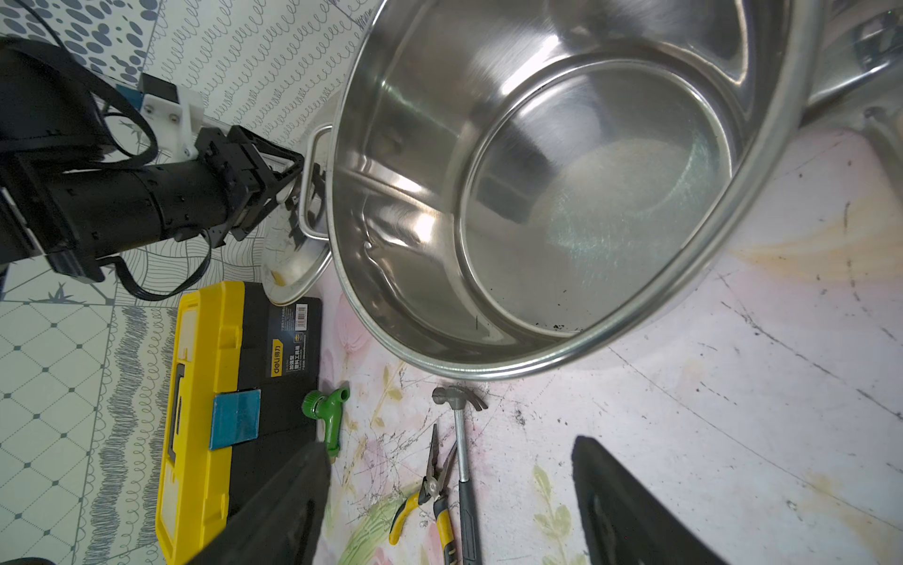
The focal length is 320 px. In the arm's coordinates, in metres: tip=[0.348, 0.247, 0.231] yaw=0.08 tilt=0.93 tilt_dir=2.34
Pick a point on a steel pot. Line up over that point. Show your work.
Steel pot: at (556, 148)
Going straight down, the gripper lands at: (621, 389)
Offset right in the image ≈ -0.035 m
Offset up in the image ≈ 0.208 m
Image right, in the arm's axes = (cos(yaw), sin(yaw)) = (cos(0.08), sin(0.08)) = (0.997, 0.080)
Image up, in the arm's axes = (-sin(yaw), cos(yaw)) = (-0.080, 0.997)
Move = offset right * image right + offset up * image up = -0.035 * (0.997, 0.080) + 0.208 * (-0.080, 0.997) = (-0.052, 0.205) m
New position = tip + move = (0.348, 0.247) + (-0.052, 0.205) = (0.296, 0.452) m
Distance to move = sqrt((-0.052)^2 + 0.205^2) = 0.211 m
Lined up already (within 0.02 m)? 0.211 >= 0.02, so no
